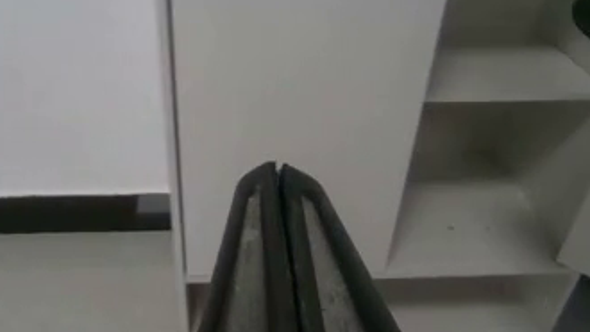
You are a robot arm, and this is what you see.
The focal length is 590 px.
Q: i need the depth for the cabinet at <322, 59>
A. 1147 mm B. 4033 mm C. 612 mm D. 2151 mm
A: C
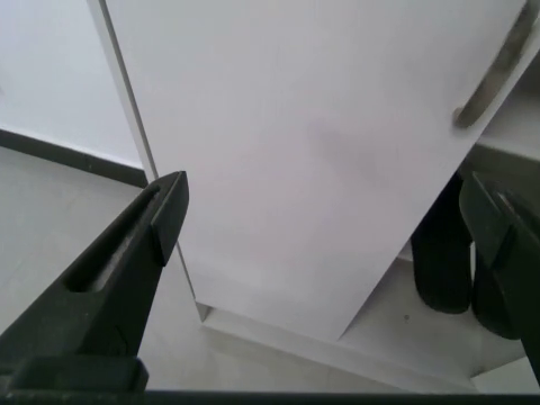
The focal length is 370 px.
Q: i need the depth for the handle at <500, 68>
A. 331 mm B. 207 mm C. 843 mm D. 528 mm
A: B
